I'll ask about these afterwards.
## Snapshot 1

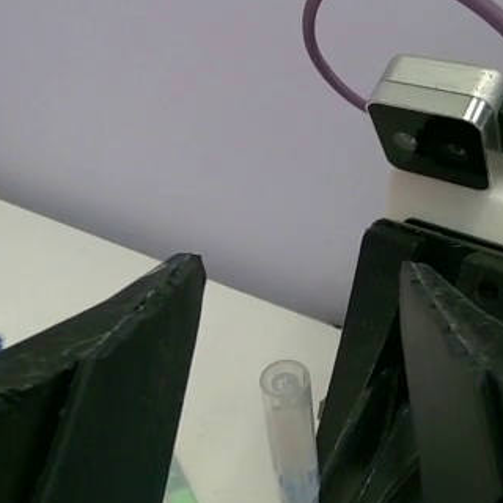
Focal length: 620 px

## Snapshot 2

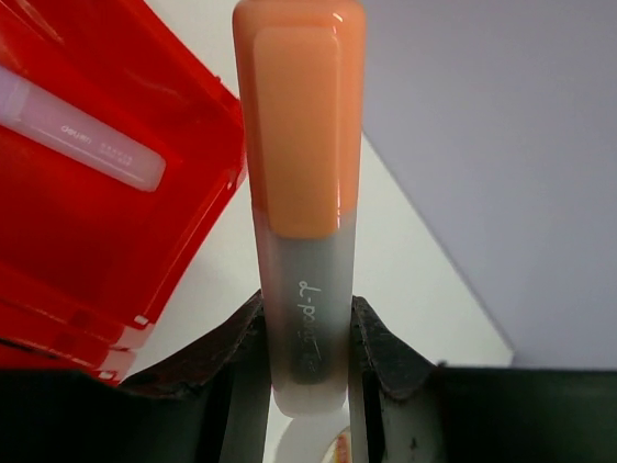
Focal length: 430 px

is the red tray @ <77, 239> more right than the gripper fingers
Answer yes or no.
No
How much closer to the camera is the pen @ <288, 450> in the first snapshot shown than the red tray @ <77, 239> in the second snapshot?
82 mm
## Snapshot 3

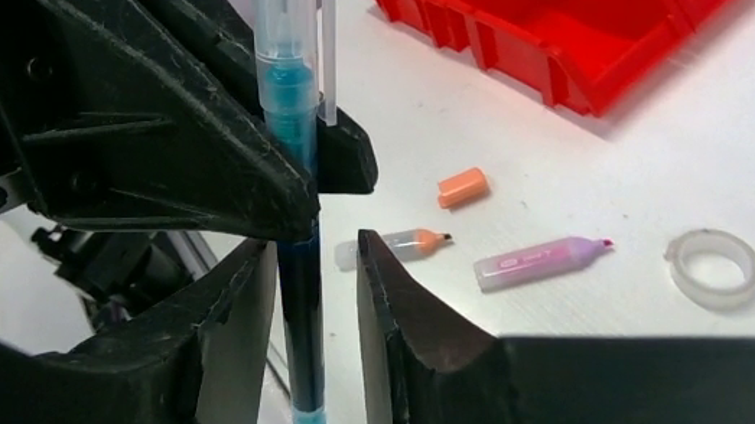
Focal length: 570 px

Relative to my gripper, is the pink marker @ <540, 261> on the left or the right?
Right
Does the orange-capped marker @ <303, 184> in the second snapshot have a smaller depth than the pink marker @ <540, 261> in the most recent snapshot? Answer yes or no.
Yes
